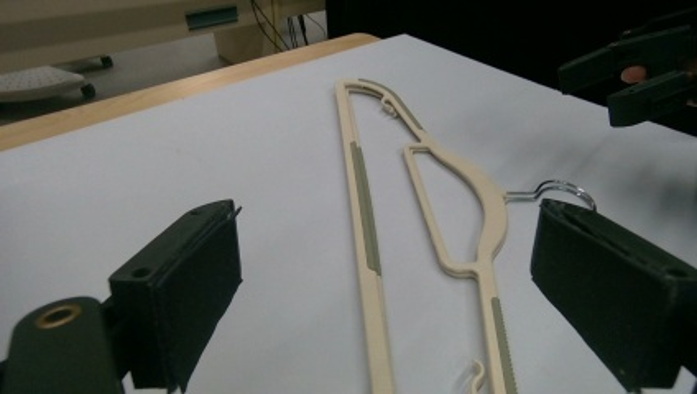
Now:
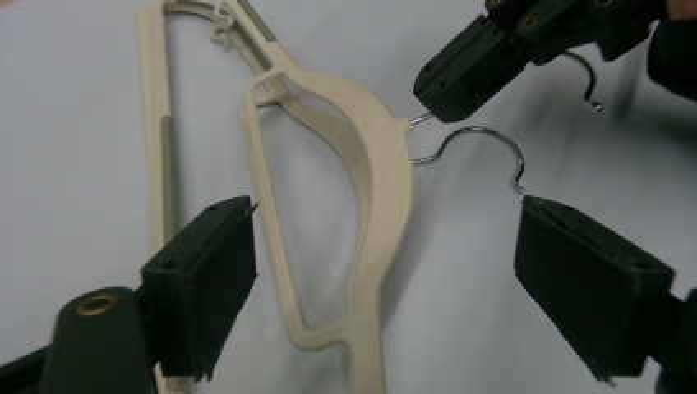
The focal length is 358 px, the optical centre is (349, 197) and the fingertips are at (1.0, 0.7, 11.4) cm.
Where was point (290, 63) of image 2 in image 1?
[432, 143]
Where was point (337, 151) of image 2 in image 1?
[469, 184]
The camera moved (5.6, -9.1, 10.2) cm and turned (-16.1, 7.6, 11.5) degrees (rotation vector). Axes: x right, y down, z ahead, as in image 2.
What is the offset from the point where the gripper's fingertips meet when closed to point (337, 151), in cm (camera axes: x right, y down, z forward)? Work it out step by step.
Same point in image 1: (469, 184)
Lens distortion: small
With the camera's turn undone = (469, 184) rotated by (16.1, -7.6, -11.5) degrees = (408, 62)
Disparity in y = 62 - 151 = -89 px
Pixels from centre = 62 - 197 = -135 px
Depth = (focal length × move down - pixels from centre × move ahead) / disparity = (358 × (-9.1) - (-135) × 10.2) / (-89) = (-3257.8 - (-1377)) / (-89) = -1880.8 / (-89) = 21.1 cm
Right of the camera = (x - centre x) × depth / focal length = (337 - 349) × 21.1 / 358 = -0.7 cm
Down from the camera = (y - centre y) × depth / focal length = (151 - 197) × 21.1 / 358 = -2.7 cm
From the fingertips = (right, down, depth) - fingertips = (-0.7, -2.7, 21.1) - (1.0, 0.7, 11.4) = (-1.7, -3.4, 9.7) cm
Between the fingers? no
